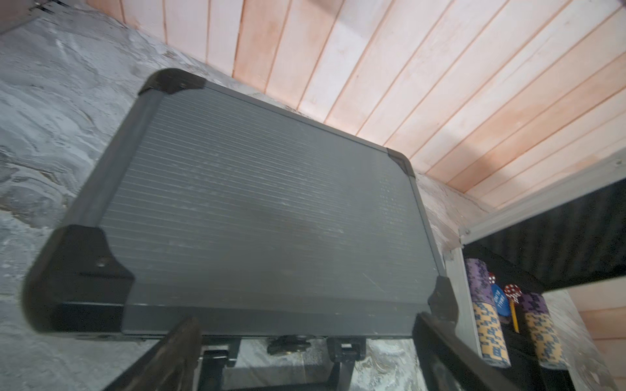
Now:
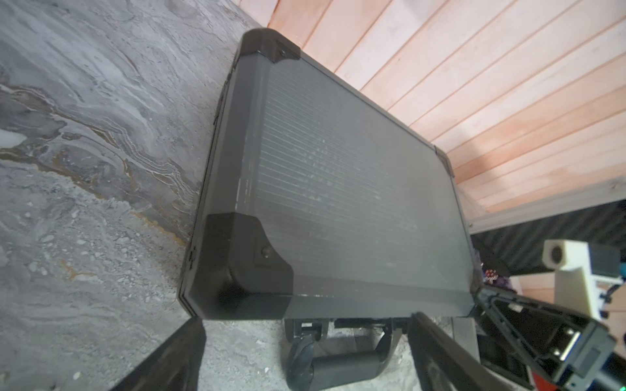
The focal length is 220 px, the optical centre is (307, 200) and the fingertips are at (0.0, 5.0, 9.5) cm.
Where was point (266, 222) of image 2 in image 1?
[113, 232]
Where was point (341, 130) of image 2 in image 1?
[245, 143]
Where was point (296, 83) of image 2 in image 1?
[194, 108]
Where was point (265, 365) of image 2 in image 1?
out of view
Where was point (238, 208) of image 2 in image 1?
[78, 220]
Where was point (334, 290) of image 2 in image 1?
[190, 299]
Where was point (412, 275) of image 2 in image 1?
[324, 283]
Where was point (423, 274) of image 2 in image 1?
[343, 282]
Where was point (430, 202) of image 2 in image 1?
[370, 205]
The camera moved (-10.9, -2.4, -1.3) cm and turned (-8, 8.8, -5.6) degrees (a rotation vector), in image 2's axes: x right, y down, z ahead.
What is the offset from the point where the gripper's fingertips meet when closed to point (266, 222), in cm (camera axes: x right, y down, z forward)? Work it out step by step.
Same point in image 1: (113, 232)
Lens distortion: small
Without the rotation = (113, 232) rotated by (8, -8.8, 5.6) degrees = (43, 180)
Disparity in x = 43 − 266 = -223 px
Pixels from centre = 43 − 307 = -264 px
Depth = (focal length × move right − pixels from centre × move ahead) ÷ disparity = (220 × (-10.9) − (-264) × (-1.3)) ÷ (-223) = (-2398 − 343.2) ÷ (-223) = -2741.2 ÷ (-223) = 12.3 cm
Right of the camera = (x − centre x) × depth ÷ focal length = (266 − 307) × 12.3 ÷ 220 = -2.3 cm
Down from the camera = (y − centre y) × depth ÷ focal length = (222 − 200) × 12.3 ÷ 220 = 1.2 cm
Offset = (right, down, depth) − fingertips = (-2.3, 1.2, 12.3) − (0.0, 5.0, 9.5) = (-2.3, -3.8, 2.8) cm
Between the fingers? no
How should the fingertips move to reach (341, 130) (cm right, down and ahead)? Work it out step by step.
Same point in image 1: (245, 143)
Lens distortion: small
Without the rotation = (245, 143) rotated by (8, -8.8, 5.6) degrees = (210, 96)
Disparity in x = 210 − 341 = -131 px
Pixels from centre = 210 − 307 = -97 px
Depth = (focal length × move right − pixels from centre × move ahead) ÷ disparity = (220 × (-10.9) − (-97) × (-1.3)) ÷ (-131) = (-2398 − 126.1) ÷ (-131) = -2524.1 ÷ (-131) = 19.3 cm
Right of the camera ≈ 3.0 cm
Down from the camera ≈ -5.8 cm
Offset = (right, down, depth) − fingertips = (3.0, -5.8, 19.3) − (0.0, 5.0, 9.5) = (3.0, -10.8, 9.8) cm
Between the fingers? no
